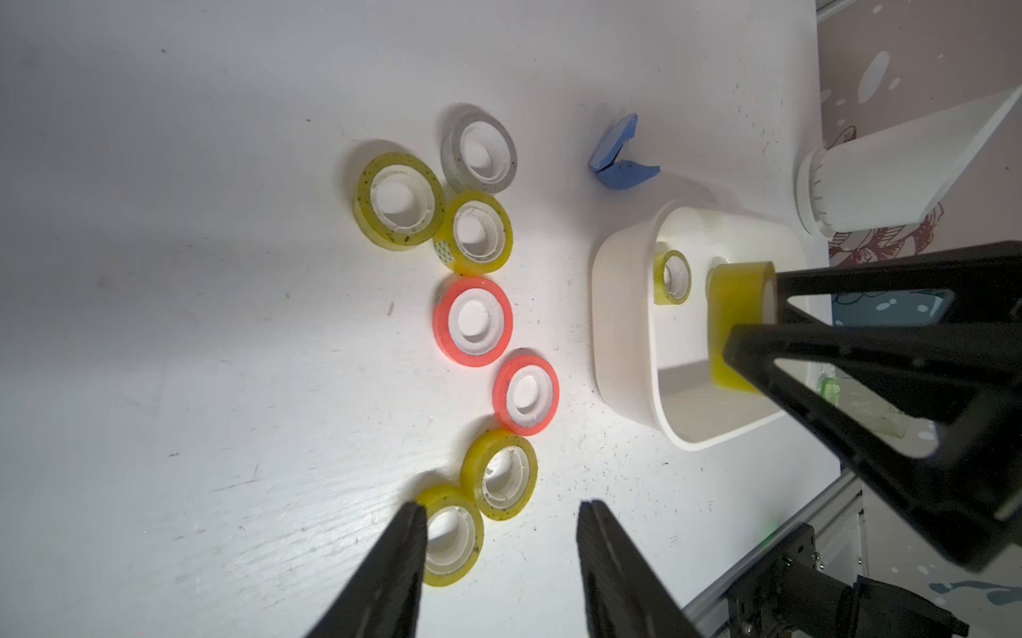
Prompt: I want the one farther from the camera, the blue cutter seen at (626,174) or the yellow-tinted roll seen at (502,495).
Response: blue cutter

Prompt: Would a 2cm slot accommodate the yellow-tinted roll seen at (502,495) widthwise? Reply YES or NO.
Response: NO

